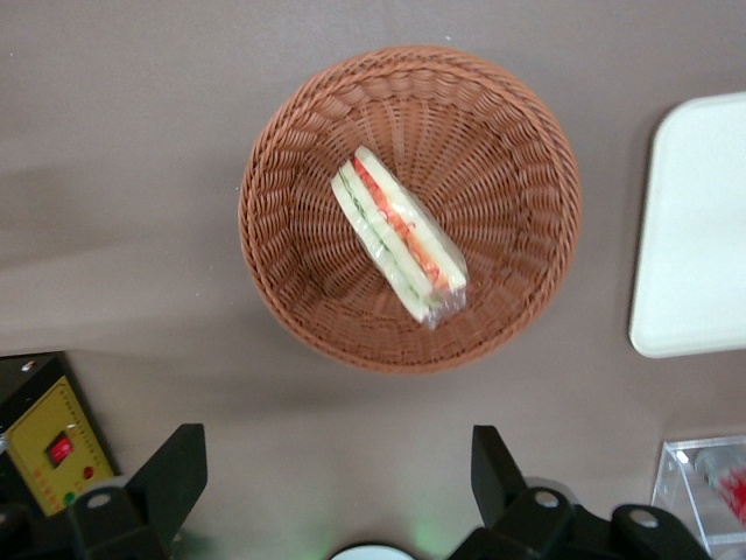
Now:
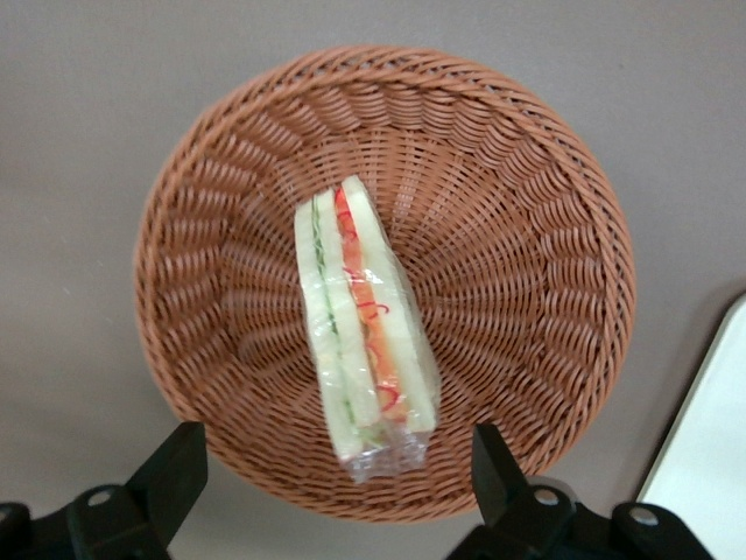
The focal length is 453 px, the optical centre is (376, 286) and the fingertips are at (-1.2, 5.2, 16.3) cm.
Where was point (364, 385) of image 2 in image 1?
[417, 273]
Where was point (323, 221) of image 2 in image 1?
[352, 183]
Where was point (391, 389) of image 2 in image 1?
[433, 270]
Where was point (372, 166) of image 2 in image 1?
[369, 133]
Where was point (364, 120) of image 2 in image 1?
[352, 105]
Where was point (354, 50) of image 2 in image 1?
[334, 68]
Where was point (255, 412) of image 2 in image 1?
[352, 326]
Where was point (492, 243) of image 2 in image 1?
[469, 154]
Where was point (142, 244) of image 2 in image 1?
[245, 242]
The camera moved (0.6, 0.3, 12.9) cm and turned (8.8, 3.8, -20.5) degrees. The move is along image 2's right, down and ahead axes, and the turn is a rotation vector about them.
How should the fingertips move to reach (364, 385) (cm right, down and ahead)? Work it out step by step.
In image 1: (417, 273)
Lens distortion: small
With the camera's turn undone = (417, 273) rotated by (-8.8, -3.8, 20.5) degrees = (377, 351)
Disparity in y = 351 - 385 = -34 px
Pixels from centre = 351 - 286 = 65 px
Depth = (focal length × move down - pixels from centre × move ahead) / disparity = (453 × 0.3 - 65 × 12.9) / (-34) = (135.9 - 838.5) / (-34) = -702.6 / (-34) = 20.7 cm
Right of the camera = (x - centre x) × depth / focal length = (364 - 376) × 20.7 / 453 = -0.5 cm
Down from the camera = (y - centre y) × depth / focal length = (385 - 286) × 20.7 / 453 = 4.5 cm
Offset = (right, down, depth) - fingertips = (-0.5, 4.5, 20.7) - (-1.2, 5.2, 16.3) = (0.7, -0.7, 4.4) cm
Is that point where the fingertips would close? no
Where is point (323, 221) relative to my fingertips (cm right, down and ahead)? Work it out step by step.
In image 1: (352, 183)
Lens distortion: small
With the camera's turn undone = (352, 183) rotated by (-8.8, -3.8, 20.5) degrees = (348, 246)
Disparity in x = 348 - 323 = 25 px
Pixels from centre = 348 - 376 = -28 px
Depth = (focal length × move right - pixels from centre × move ahead) / disparity = (453 × 0.6 - (-28) × 12.9) / 25 = (271.8 - (-361.2)) / 25 = 633 / 25 = 25.3 cm
Right of the camera = (x - centre x) × depth / focal length = (323 - 376) × 25.3 / 453 = -3.0 cm
Down from the camera = (y - centre y) × depth / focal length = (221 - 286) × 25.3 / 453 = -3.6 cm
Offset = (right, down, depth) - fingertips = (-3.0, -3.6, 25.3) - (-1.2, 5.2, 16.3) = (-1.8, -8.8, 9.0) cm
Is that point where the fingertips would close? no
